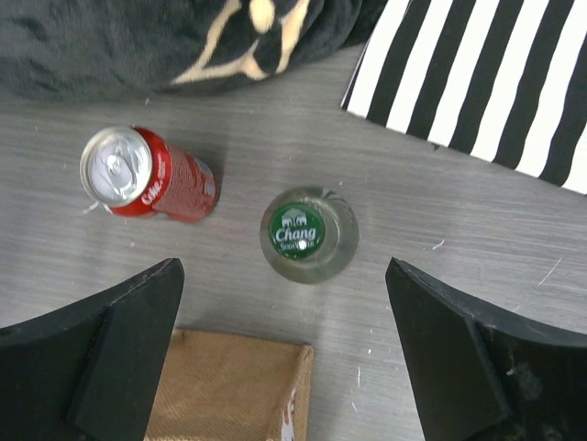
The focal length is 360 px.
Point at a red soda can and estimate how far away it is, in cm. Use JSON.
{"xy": [139, 175], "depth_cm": 24.0}
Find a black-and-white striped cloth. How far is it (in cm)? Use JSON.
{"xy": [481, 78], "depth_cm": 30.8}
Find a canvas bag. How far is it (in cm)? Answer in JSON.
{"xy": [231, 388], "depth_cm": 26.0}
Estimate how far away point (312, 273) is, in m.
0.210
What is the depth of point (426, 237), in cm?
31.7
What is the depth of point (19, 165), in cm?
38.7
